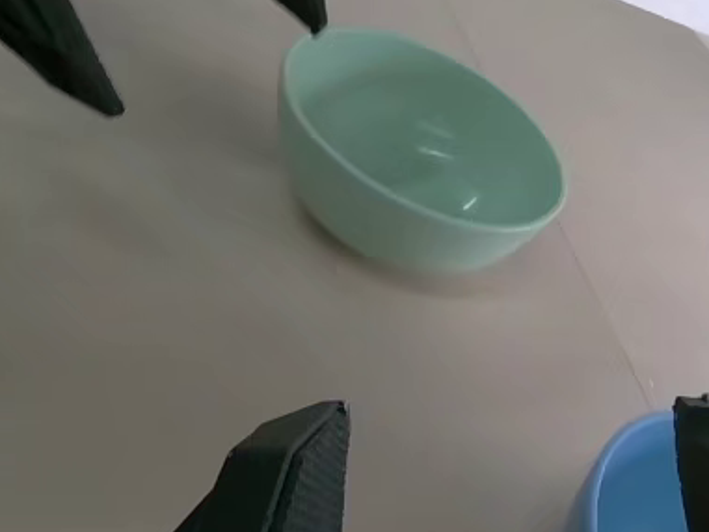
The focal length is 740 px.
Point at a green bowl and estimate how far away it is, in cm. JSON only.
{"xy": [417, 151], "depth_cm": 36.5}
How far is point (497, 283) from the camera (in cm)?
35.2
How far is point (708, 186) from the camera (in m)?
0.55
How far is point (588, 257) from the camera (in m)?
0.41
